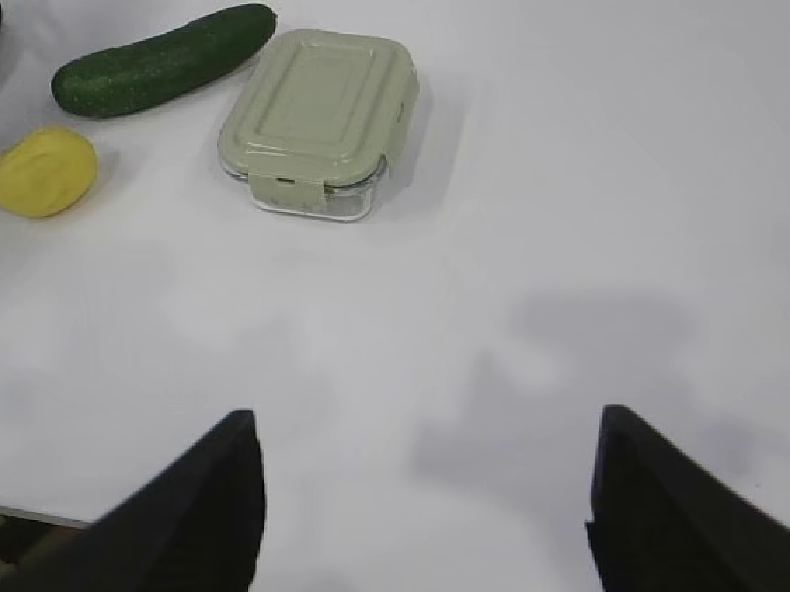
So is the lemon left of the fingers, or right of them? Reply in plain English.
For the lemon, it's left.
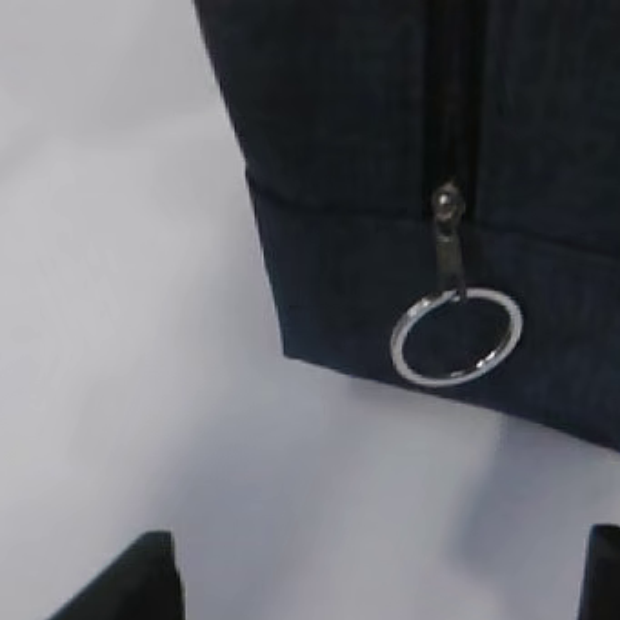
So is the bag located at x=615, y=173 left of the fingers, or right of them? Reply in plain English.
For the bag located at x=615, y=173, it's right.
